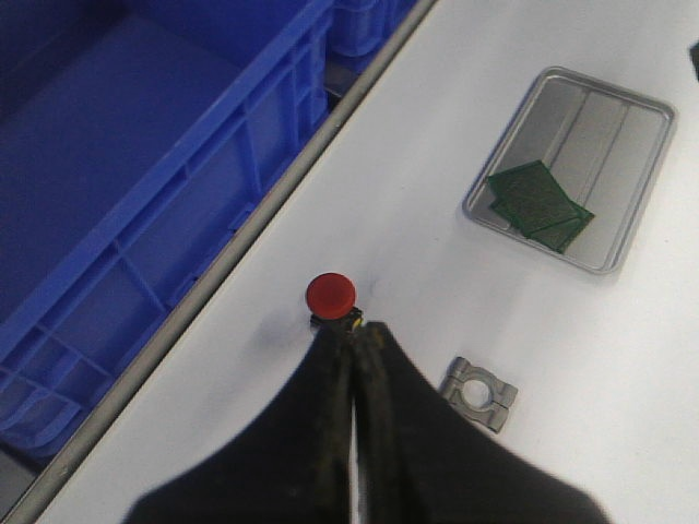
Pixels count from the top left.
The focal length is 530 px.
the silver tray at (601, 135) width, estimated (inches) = 6
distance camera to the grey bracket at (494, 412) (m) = 0.42
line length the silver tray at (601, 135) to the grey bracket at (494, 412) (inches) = 13
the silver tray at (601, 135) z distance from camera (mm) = 565
